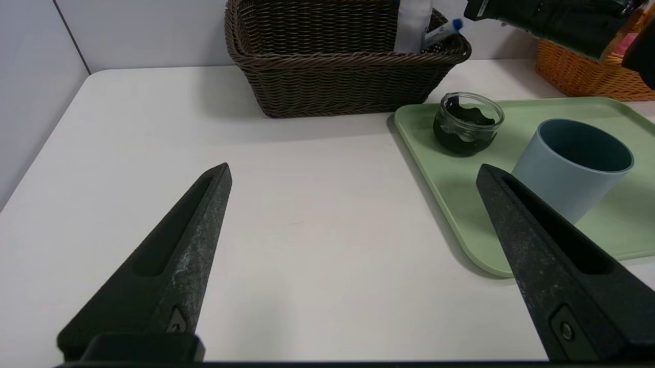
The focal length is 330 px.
Grasp planning: width of the jar (mm)? Digits only.
70
Depth estimate for the orange basket, please. (Unit: mm) Digits only.
499
I want the one farther from the camera, the jar or the cup near 569,173.
jar
Tell me the distance from the viewpoint to the marker. (Unit: mm) Digits only.
414
